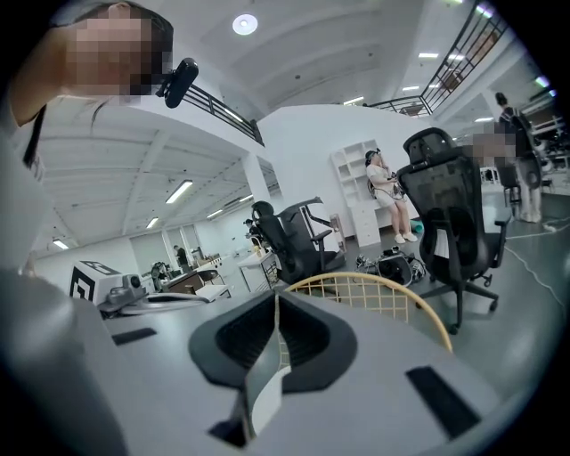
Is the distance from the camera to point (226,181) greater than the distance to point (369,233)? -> Yes.
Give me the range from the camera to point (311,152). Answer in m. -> Depth: 2.60 meters.
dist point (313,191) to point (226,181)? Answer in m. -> Looks like 2.31 meters.
